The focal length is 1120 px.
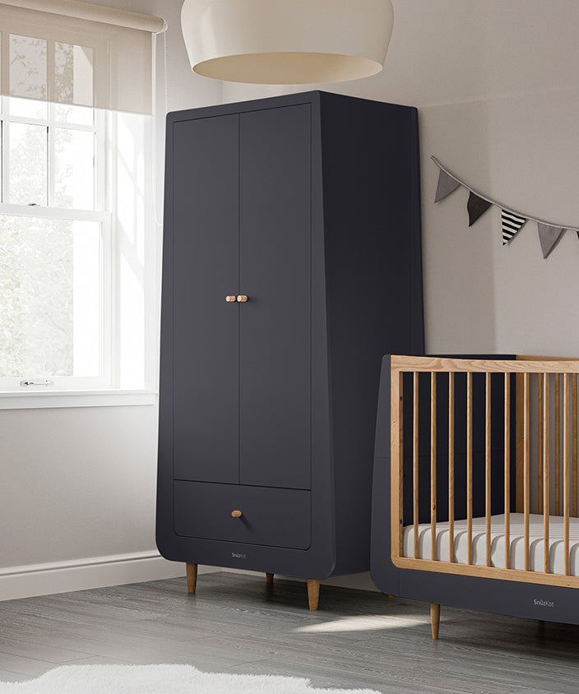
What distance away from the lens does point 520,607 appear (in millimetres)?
2941

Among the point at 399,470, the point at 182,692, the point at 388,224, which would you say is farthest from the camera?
the point at 388,224

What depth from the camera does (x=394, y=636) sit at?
326cm

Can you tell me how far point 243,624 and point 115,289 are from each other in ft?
4.77

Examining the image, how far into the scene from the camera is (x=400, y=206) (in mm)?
3836

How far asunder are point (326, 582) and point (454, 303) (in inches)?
45.1

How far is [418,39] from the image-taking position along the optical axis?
3.90 m

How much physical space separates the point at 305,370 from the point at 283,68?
145 centimetres

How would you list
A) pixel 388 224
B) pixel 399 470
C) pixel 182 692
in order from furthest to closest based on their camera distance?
pixel 388 224
pixel 399 470
pixel 182 692

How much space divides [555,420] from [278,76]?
5.15 ft

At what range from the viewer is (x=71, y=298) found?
4.14 m

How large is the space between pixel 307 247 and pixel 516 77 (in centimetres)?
87

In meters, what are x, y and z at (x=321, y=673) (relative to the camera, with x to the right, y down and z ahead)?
(0.08, 0.82, 2.82)

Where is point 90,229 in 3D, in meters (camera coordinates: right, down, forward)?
(-0.75, -0.44, 4.21)

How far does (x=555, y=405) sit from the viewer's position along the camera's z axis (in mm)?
3406

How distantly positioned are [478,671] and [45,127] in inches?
96.4

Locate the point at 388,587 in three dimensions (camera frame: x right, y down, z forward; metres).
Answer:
(0.28, 0.69, 3.21)

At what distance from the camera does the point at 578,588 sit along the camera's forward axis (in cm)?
282

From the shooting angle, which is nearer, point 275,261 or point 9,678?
point 9,678

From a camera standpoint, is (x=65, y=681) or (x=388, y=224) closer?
(x=65, y=681)

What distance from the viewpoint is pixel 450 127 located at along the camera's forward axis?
3.81 meters

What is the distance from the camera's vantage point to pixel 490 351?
12.1 feet

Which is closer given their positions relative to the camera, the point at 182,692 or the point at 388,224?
the point at 182,692
